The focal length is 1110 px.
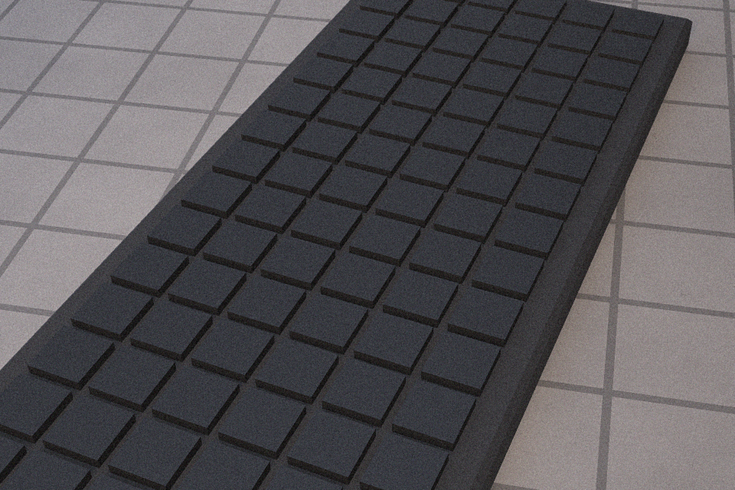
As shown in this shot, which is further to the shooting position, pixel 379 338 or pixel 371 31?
pixel 371 31

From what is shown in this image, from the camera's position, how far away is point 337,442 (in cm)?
26.7

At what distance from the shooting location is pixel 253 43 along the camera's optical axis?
44.7 centimetres

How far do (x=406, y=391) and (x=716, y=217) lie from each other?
0.133m

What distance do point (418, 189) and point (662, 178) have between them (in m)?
0.089

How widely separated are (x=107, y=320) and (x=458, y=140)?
12.9 centimetres

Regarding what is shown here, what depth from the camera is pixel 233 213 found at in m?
0.340

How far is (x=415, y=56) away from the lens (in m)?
0.404

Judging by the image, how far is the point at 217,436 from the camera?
27.4 centimetres

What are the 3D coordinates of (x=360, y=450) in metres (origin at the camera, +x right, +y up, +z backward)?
(-0.002, -0.049, -0.265)

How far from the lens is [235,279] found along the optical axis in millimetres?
313

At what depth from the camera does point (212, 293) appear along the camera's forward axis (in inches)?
12.15

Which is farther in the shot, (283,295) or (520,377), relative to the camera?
(283,295)

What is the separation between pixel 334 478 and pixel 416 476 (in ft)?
0.064

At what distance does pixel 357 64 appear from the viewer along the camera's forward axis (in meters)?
0.405

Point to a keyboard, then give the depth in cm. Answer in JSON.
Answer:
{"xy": [354, 262], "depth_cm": 31.8}

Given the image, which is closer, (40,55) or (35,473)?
(35,473)

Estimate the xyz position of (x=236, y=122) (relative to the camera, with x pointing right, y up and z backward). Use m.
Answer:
(-0.045, 0.042, -0.379)
